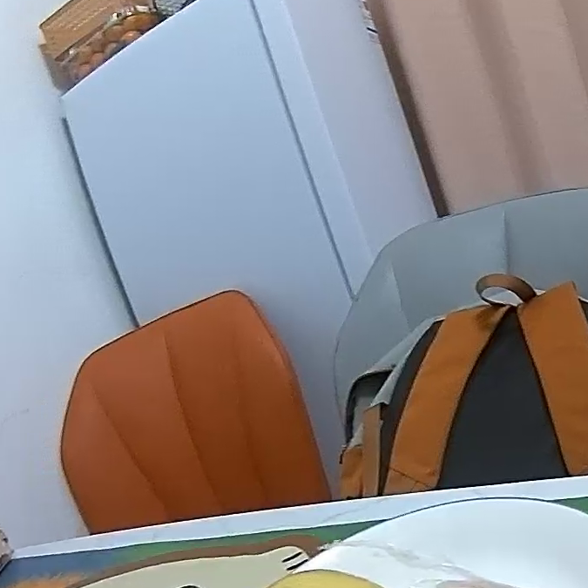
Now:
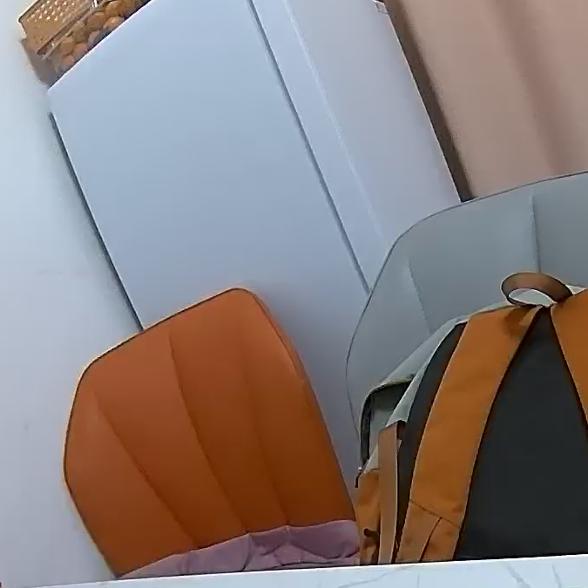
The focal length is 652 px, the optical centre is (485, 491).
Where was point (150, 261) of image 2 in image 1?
[149, 262]
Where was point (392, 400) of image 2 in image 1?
[375, 386]
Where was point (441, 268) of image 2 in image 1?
[421, 273]
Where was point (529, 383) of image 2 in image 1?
[496, 368]
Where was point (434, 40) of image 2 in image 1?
[420, 70]
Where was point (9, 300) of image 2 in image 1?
[17, 289]
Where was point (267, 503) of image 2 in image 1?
[251, 490]
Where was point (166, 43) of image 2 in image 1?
[178, 60]
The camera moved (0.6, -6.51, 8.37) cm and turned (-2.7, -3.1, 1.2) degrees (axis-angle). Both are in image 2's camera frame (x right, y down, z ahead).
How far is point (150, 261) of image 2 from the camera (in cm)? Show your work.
In image 1: (149, 262)
Lens distortion: too large to triangulate
Depth by eye ≈ 99.4 cm
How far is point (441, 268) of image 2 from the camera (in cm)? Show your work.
In image 1: (421, 273)
Lens distortion: too large to triangulate
Depth by eye ≈ 72.6 cm
